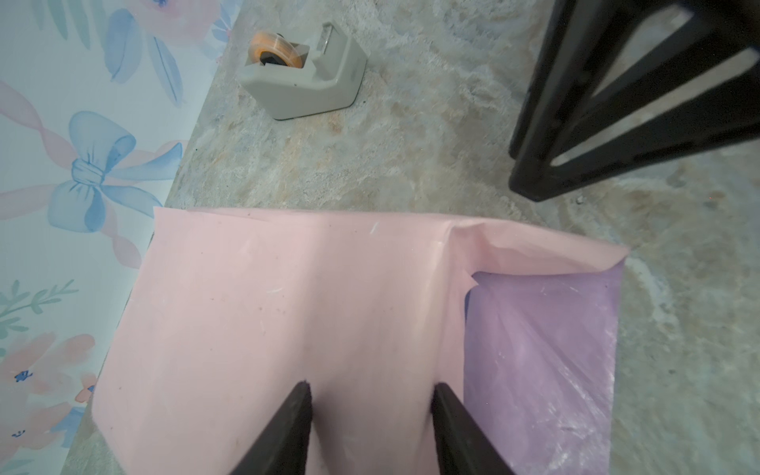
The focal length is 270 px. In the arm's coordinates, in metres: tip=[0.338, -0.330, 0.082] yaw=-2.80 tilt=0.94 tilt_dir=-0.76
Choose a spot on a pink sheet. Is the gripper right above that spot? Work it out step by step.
Pink sheet: pixel (270, 299)
Where the gripper would land: (371, 397)
Error right in the image: about -0.050 m
Error up in the image: about 0.035 m
Image right, in the arm's axes = (cos(yaw), sin(yaw)) = (cos(-2.80), sin(-2.80)) = (-0.942, -0.335)
Image up, in the arm's axes = (-sin(yaw), cos(yaw)) = (0.335, -0.942)
Move = error right * image right + error up * image up = -0.050 * (-0.942, -0.335) + 0.035 * (0.335, -0.942) = (0.059, -0.016) m
Goal = tip + move = (0.338, -0.330) + (0.059, -0.016) = (0.397, -0.346) m
Distance to move = sqrt(0.059^2 + (-0.016)^2) = 0.061 m
Lined up (within 0.02 m)? 0.061 >= 0.02, so no
